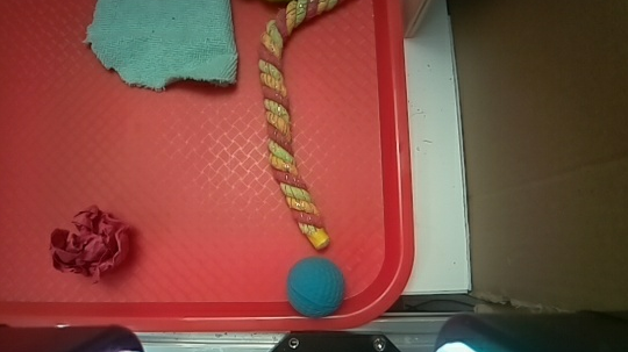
Edge to edge, the blue yarn ball at (315,285) spans 3.8 cm.
The blue yarn ball at (315,285) lies at roughly 24.7 cm from the camera.
In this image, the depth of the teal cloth is roughly 29.4 cm.
Relative to the camera, the red ruffled ball at (91,243) sits at a depth of 26.3 cm.
